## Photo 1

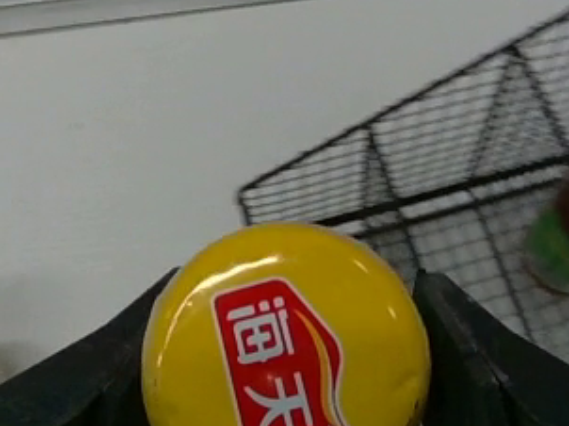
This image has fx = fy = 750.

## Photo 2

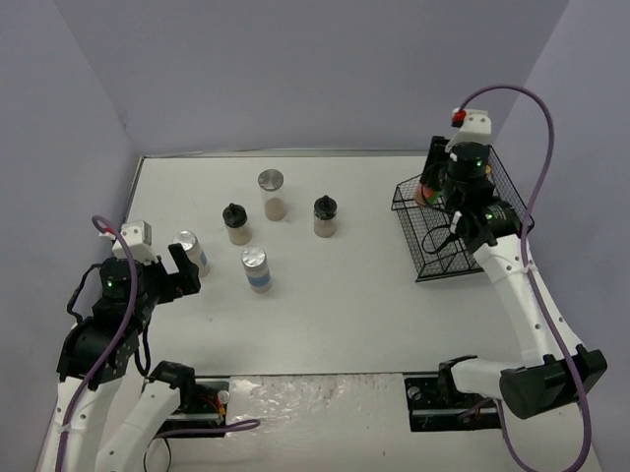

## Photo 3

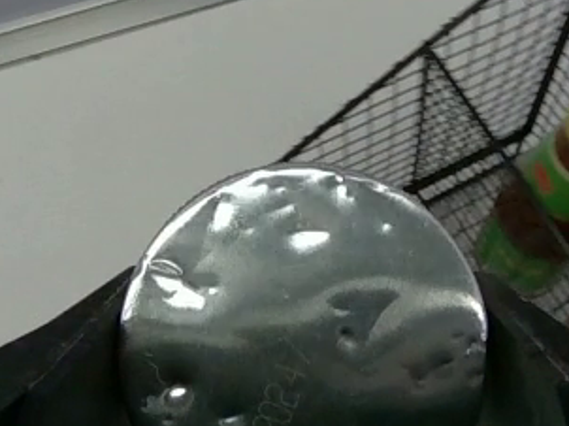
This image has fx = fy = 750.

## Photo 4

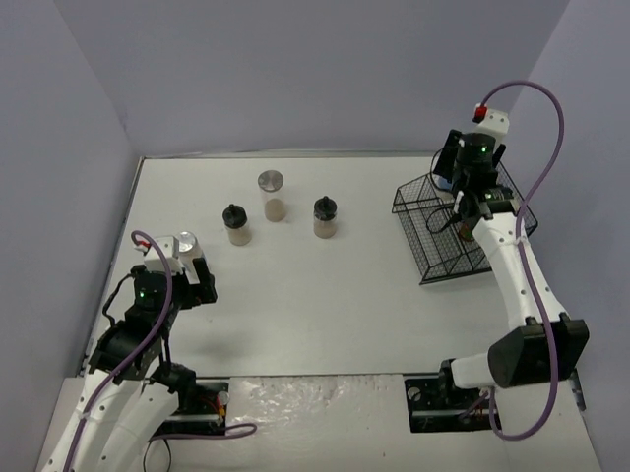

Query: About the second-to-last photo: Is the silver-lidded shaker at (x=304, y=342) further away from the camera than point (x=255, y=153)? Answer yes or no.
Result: No.
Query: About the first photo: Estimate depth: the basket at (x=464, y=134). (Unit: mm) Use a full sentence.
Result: As far as I can tell, the basket at (x=464, y=134) is 536 millimeters from the camera.
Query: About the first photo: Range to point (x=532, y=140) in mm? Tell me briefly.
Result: The range from the camera to point (x=532, y=140) is 527 millimeters.
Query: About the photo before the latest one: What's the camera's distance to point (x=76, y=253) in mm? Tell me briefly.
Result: Point (x=76, y=253) has a depth from the camera of 503 millimeters.
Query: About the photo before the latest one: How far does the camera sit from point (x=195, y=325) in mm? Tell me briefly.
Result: The distance between the lens and point (x=195, y=325) is 111 millimeters.
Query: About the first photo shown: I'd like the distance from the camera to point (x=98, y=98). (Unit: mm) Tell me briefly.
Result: Along the camera's viewing axis, point (x=98, y=98) is 573 millimeters out.
